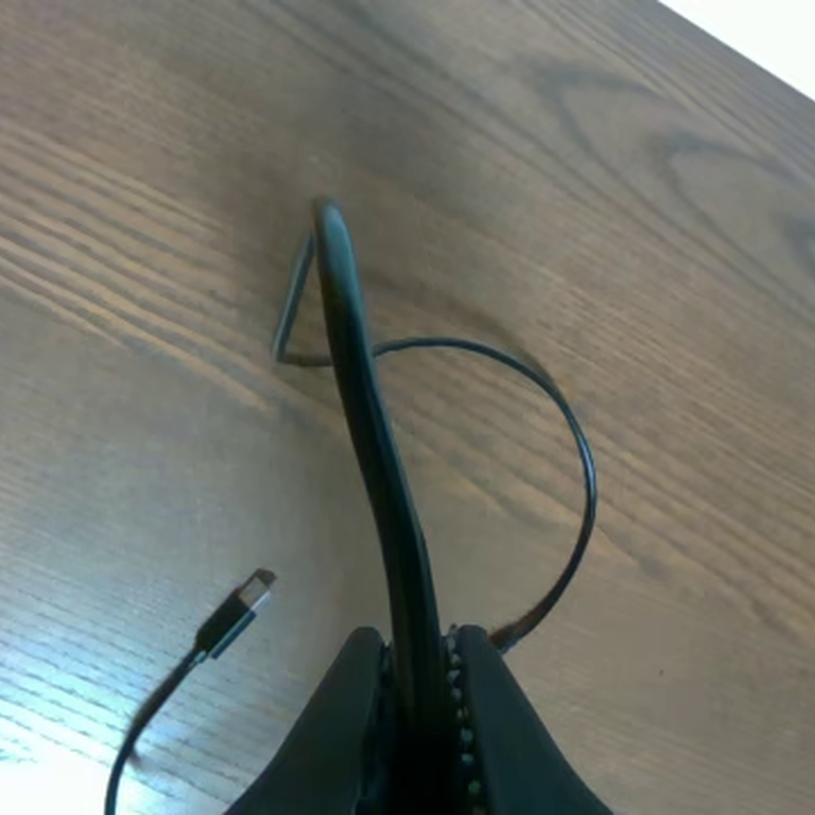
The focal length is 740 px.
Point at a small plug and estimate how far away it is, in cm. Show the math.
Position in the image: (225, 623)
Edges: (201, 648), (275, 575)
Apparent size = sqrt((275 - 201)^2 + (648 - 575)^2) = 104 px
Actual size: about 4.7 cm
Depth = focal length * actual size / apparent size = 740 * 4.7 / 104 = 33.4 cm
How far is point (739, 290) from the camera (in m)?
0.465
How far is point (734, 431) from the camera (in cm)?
45.0
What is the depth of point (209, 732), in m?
0.341
